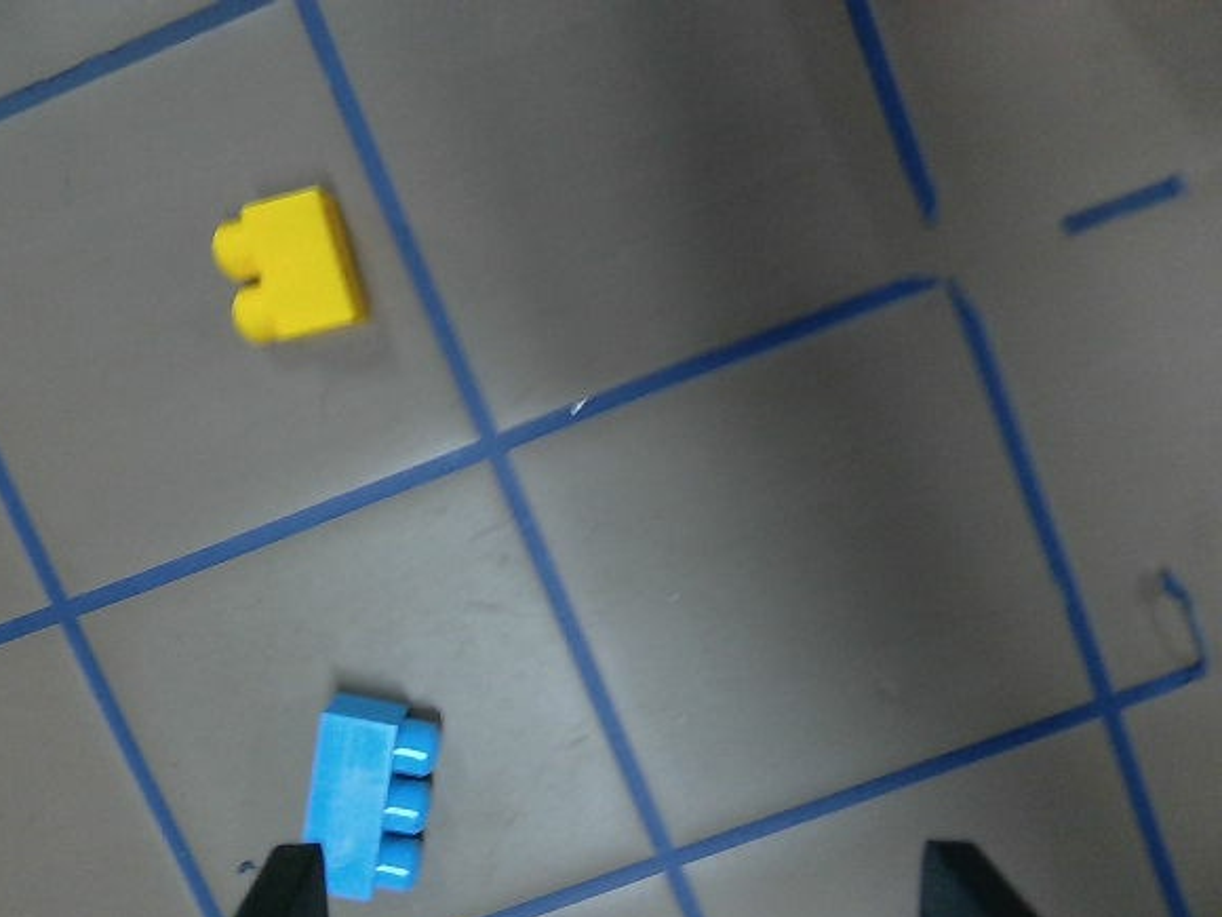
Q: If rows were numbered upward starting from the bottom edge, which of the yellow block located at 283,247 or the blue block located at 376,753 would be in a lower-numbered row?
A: the blue block
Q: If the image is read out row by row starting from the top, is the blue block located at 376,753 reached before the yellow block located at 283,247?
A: no
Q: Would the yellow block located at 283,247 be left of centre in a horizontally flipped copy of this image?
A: no
